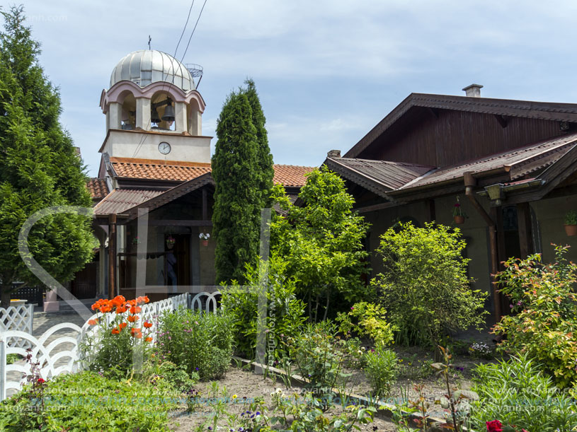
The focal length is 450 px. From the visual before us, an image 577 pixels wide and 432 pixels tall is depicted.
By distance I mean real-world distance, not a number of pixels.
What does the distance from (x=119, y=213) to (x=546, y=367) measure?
9.96 metres

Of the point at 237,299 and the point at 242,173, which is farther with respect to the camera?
the point at 242,173

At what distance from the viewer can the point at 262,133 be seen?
10.3 m

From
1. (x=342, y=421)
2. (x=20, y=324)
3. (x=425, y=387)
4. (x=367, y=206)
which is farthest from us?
(x=367, y=206)

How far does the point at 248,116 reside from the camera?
9.88 metres

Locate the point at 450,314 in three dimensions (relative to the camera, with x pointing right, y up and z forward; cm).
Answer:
(224, -137, 616)

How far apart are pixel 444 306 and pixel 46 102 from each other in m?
8.50

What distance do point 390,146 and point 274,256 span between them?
6.92 m

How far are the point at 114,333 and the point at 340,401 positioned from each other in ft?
8.95

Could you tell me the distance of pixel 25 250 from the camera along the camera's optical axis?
823cm

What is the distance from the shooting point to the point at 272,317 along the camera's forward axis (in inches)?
287

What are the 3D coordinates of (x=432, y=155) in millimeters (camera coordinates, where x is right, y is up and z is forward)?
(3921, 1633, 12134)

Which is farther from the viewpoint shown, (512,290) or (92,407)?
(512,290)

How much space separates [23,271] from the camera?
8494mm

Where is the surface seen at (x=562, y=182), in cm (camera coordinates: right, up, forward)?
(410, 51, 667)

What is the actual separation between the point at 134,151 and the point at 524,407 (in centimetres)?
1616

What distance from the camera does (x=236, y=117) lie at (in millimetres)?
9753

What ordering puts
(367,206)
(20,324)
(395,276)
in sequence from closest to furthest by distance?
(395,276), (20,324), (367,206)

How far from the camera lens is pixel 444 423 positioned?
378 cm

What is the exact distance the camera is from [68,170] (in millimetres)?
9213

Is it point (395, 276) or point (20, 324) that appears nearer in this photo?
point (395, 276)

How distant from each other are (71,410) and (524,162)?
288 inches

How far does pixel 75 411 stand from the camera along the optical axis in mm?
3765
